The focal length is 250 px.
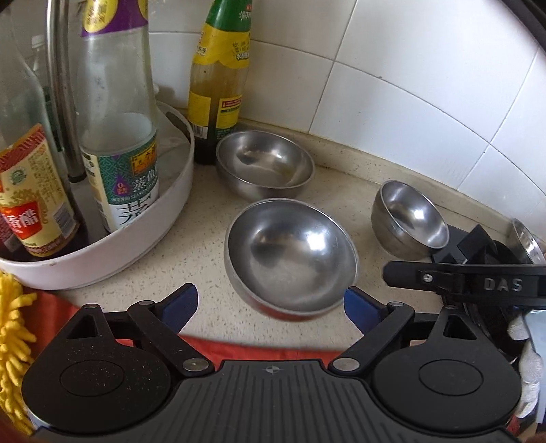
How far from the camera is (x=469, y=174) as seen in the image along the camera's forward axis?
0.378 meters

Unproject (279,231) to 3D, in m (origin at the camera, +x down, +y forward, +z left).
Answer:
(0.001, 0.236, -0.008)

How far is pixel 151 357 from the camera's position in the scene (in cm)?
5.9

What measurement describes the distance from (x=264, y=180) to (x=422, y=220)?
222 mm

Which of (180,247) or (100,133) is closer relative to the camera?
(100,133)

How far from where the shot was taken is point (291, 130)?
36.7cm

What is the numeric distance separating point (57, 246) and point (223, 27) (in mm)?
256

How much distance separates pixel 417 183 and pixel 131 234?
1.444ft

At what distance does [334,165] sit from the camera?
1.284 feet

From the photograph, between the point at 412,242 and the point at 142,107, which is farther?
the point at 412,242

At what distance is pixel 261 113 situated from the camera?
352 mm

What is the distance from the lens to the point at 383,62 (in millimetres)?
270

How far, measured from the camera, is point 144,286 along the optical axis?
206 mm

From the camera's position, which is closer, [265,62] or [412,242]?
[412,242]

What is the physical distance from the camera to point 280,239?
0.774 feet

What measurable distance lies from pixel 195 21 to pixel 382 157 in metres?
0.356

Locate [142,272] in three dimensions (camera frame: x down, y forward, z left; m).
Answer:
(0.039, 0.214, 0.119)

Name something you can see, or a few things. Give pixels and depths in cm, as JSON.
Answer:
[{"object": "steel bowls", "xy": [290, 252], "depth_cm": 23.6}]
